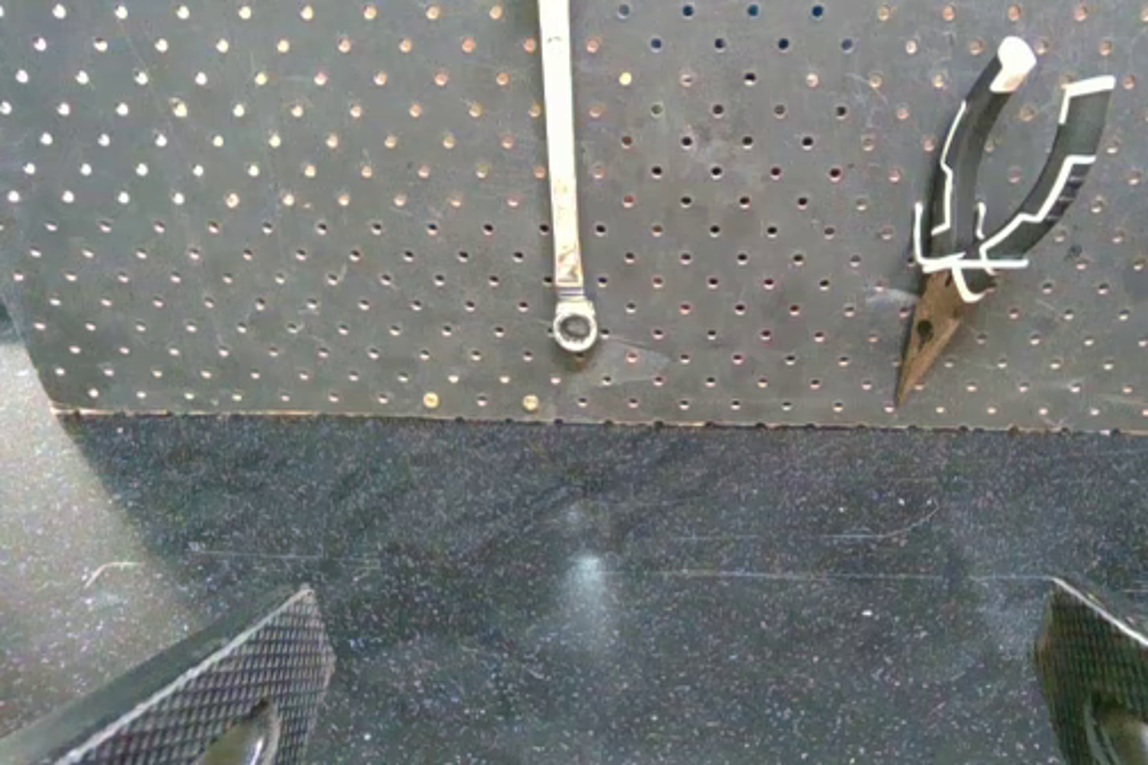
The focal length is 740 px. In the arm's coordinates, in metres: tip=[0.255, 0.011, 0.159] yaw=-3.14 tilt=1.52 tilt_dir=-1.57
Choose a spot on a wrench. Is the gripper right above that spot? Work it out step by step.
Wrench: at (559, 151)
Spot straight below the gripper: below the image
Error right in the image: about -0.061 m
Error up in the image: about 0.246 m
Image right, in the arm's axes = (cos(yaw), sin(yaw)) = (cos(-3.14), sin(-3.14)) = (-1.000, -0.002)
Image up, in the arm's axes = (-sin(yaw), cos(yaw)) = (0.002, -1.000)
Move = error right * image right + error up * image up = -0.061 * (-1.000, -0.002) + 0.246 * (0.002, -1.000) = (0.061, -0.246) m
Target = tip + move = (0.255, 0.011) + (0.061, -0.246) = (0.316, -0.235) m
Distance to move = sqrt(0.061^2 + (-0.246)^2) = 0.253 m
Lined up (within 0.02 m)? 0.253 >= 0.02, so no
